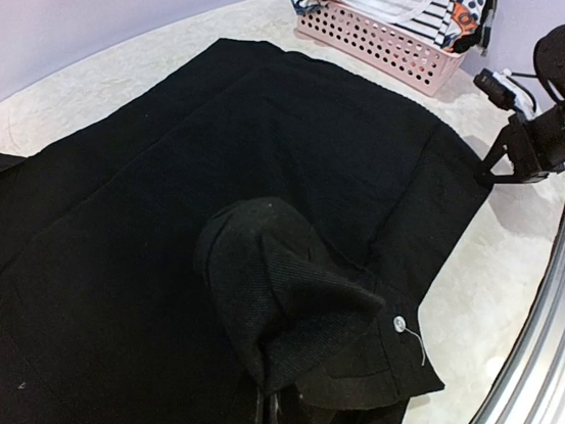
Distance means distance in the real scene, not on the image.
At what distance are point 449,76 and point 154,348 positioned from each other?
54.7 cm

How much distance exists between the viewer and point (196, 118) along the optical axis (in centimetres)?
39.5

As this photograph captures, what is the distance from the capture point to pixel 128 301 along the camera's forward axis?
260 millimetres

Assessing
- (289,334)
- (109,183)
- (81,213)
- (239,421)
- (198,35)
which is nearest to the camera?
(239,421)

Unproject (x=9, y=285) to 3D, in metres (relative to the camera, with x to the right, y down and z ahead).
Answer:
(-0.251, 0.072, 0.248)

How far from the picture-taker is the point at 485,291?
0.985 ft

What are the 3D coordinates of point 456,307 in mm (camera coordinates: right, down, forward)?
(162, 89, 289)

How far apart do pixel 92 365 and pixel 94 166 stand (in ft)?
0.700

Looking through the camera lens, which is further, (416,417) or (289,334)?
(416,417)

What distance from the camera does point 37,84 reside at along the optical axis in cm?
43.3

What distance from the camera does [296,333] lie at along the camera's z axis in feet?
0.295

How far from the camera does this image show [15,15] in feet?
1.163

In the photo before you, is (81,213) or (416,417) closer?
(416,417)

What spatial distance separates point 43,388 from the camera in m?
0.204

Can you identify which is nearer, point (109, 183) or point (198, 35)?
point (109, 183)

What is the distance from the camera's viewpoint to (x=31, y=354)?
0.218 meters

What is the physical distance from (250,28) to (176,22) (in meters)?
0.144

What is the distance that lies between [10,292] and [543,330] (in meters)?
0.520

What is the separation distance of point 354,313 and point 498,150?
1.148 ft

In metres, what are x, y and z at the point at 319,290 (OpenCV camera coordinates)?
(0.010, 0.020, 0.088)

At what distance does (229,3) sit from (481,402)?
0.769 metres

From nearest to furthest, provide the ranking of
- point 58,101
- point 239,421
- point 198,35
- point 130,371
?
point 239,421 < point 130,371 < point 58,101 < point 198,35

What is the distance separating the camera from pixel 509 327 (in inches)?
10.98
